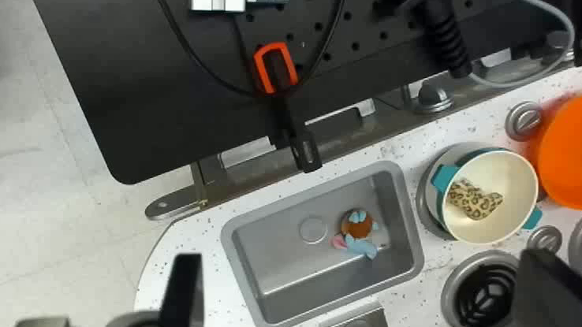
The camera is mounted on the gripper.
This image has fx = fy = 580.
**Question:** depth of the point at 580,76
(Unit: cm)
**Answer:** 78.8 cm

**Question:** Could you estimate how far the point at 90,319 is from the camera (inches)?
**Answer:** 56.8 in

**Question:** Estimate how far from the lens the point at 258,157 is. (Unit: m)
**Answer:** 0.879 m

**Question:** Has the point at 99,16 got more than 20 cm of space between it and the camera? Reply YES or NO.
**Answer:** YES

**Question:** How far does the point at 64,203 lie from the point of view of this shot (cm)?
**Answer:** 134.2 cm

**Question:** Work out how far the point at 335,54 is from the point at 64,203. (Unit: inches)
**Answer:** 40.2 in

